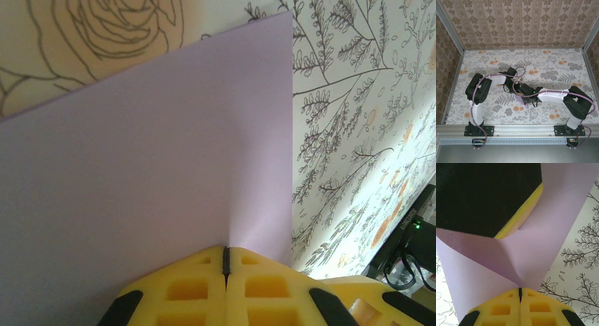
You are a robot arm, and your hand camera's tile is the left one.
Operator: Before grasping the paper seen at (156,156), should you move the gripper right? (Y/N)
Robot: N
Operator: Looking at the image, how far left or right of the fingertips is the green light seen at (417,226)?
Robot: 27.5 centimetres right
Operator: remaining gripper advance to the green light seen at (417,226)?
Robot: ~22.5 centimetres
